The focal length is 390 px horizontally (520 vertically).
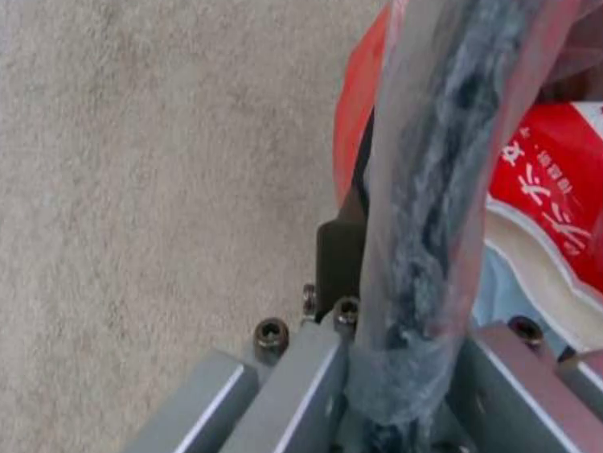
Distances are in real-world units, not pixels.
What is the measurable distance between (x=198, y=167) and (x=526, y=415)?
1.156 feet

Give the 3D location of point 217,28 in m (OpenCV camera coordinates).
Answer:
(-0.082, -0.146, 0.390)

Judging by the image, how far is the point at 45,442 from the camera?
1.241 ft

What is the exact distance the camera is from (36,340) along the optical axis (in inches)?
15.01

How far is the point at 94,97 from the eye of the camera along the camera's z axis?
388mm

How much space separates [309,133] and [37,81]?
261 mm

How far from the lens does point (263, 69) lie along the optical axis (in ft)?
1.277

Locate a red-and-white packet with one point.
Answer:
(558, 166)

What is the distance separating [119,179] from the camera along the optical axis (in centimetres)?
38.6

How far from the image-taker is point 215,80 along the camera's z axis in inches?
15.30

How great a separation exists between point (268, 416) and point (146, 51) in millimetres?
379

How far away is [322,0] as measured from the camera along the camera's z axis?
0.391 m

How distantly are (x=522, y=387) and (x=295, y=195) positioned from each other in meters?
0.320

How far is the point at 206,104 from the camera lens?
1.273 ft

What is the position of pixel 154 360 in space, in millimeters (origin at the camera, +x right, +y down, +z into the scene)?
(-137, 94, 382)
